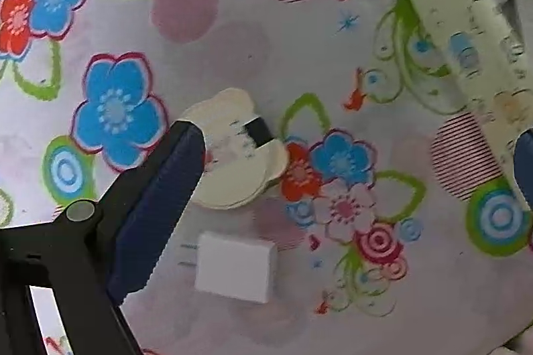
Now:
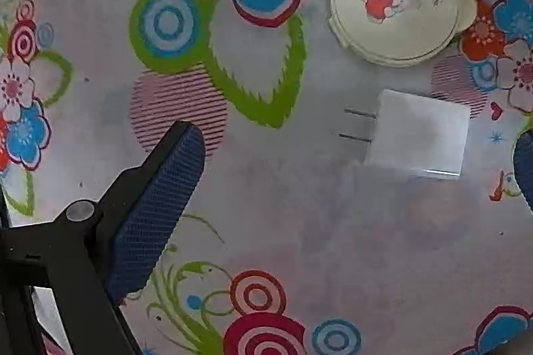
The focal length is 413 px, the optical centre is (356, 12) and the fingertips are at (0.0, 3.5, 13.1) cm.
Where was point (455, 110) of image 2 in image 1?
[257, 251]
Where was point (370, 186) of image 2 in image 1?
[211, 299]
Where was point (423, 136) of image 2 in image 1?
[233, 271]
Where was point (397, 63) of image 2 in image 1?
[219, 208]
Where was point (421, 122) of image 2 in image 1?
[230, 261]
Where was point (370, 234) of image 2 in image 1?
[220, 331]
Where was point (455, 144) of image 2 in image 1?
[260, 279]
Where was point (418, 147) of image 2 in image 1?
[230, 280]
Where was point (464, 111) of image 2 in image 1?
[265, 251]
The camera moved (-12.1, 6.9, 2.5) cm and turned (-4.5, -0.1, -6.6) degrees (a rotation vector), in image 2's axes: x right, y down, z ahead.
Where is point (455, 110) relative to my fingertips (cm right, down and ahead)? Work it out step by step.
In image 1: (257, 251)
Lens distortion: too large to triangulate
Depth by eye ~ 19.2 cm
Right of the camera ~ 4.8 cm
Down from the camera ~ 4.8 cm
From the fingertips = (right, down, depth) - fingertips = (4.8, 4.8, 19.2) - (0.0, 3.5, 13.1) = (4.8, 1.3, 6.1) cm
Is that point where the fingertips would close? no
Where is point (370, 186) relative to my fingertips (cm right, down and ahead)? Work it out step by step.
In image 1: (211, 299)
Lens distortion: too large to triangulate
Depth by eye ~ 20.0 cm
Right of the camera ~ 0.7 cm
Down from the camera ~ 9.0 cm
From the fingertips = (right, down, depth) - fingertips = (0.7, 9.0, 20.0) - (0.0, 3.5, 13.1) = (0.7, 5.5, 6.9) cm
Is that point where the fingertips would close? no
